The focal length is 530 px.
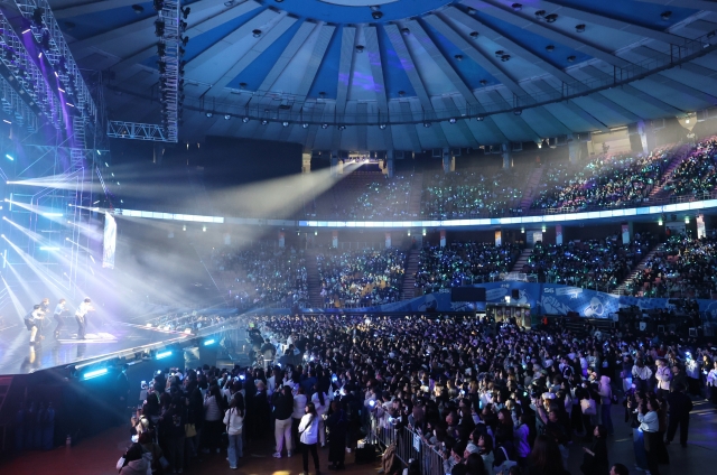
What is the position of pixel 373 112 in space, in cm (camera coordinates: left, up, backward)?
(-98, 810, -3447)

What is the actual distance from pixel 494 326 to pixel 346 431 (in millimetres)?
16452

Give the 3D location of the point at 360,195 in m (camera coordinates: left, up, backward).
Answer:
(-0.14, 3.62, -45.84)

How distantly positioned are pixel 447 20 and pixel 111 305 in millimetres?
22336

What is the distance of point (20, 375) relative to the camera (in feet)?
35.4

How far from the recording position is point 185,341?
1875 centimetres

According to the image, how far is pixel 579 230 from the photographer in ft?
131

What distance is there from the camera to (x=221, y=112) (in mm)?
32375

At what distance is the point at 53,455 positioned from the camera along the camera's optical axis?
1045 cm

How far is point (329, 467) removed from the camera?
9.82 metres

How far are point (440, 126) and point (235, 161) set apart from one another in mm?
15382

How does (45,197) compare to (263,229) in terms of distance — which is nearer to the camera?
(45,197)

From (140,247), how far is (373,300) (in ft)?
54.9

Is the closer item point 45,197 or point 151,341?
point 151,341

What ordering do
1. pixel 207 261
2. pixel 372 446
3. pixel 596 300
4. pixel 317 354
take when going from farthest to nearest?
pixel 207 261
pixel 596 300
pixel 317 354
pixel 372 446

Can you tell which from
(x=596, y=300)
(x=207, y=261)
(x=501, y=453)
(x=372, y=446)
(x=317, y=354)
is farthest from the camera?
(x=207, y=261)

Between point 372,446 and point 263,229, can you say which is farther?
point 263,229

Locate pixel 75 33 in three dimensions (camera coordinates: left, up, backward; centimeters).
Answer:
(1160, 838, -2178)

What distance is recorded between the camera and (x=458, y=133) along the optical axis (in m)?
39.0

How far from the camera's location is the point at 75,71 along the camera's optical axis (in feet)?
57.4

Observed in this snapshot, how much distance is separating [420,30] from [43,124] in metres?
15.8

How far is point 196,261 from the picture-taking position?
39.4 meters

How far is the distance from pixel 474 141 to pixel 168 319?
2572cm
